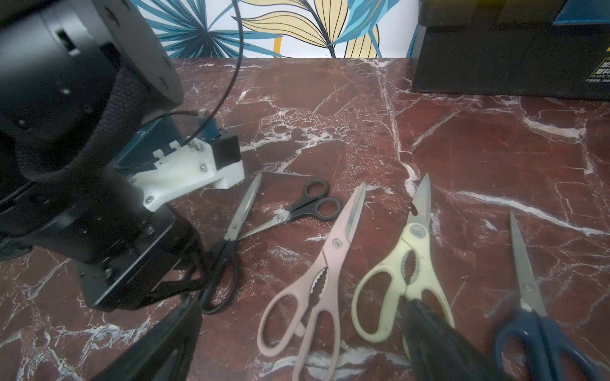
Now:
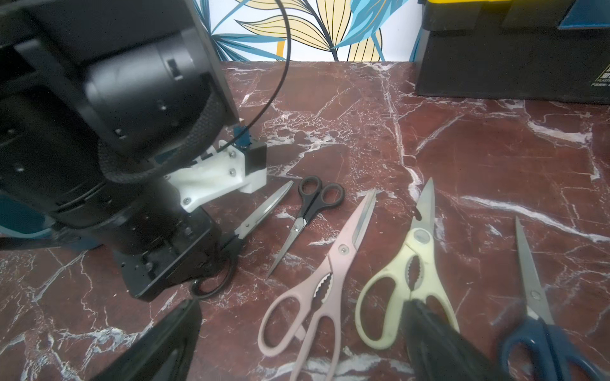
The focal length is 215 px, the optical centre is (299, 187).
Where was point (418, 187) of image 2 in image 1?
[415, 182]
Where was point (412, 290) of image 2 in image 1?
[408, 284]
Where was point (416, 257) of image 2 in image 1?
[411, 252]
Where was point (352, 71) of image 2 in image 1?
[349, 67]
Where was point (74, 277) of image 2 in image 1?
[71, 275]
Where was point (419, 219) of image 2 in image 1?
[415, 214]
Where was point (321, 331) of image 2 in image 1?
[318, 325]
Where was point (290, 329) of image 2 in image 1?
[290, 326]
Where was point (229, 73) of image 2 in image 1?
[226, 70]
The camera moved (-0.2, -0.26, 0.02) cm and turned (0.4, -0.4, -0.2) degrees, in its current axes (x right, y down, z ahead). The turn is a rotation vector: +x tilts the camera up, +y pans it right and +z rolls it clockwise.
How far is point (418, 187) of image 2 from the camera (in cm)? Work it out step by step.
In image 1: (415, 182)
Lens distortion: small
Corrected for the turn = (415, 182) rotated by (-0.4, 0.4, 0.2) degrees = (417, 184)
Parallax in y = 184 − 187 = -3 px, too small to triangulate
Depth by eye ≈ 27.7 cm
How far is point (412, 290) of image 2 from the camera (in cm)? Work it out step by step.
In image 1: (408, 284)
Lens distortion: small, but non-square pixels can throw off triangulation
Depth by eye ≈ 20.9 cm
